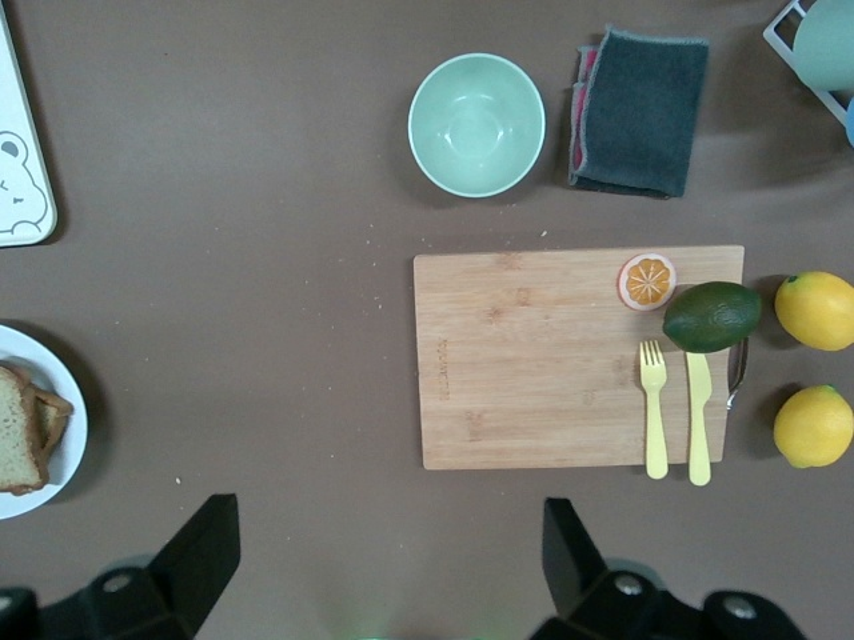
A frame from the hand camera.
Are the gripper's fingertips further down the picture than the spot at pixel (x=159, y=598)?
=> No.
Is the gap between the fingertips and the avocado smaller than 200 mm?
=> No.
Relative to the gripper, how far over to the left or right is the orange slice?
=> Looks like 229 mm to the right.
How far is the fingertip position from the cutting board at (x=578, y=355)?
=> Around 408 mm, I'd say.
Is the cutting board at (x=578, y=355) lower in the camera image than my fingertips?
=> No.
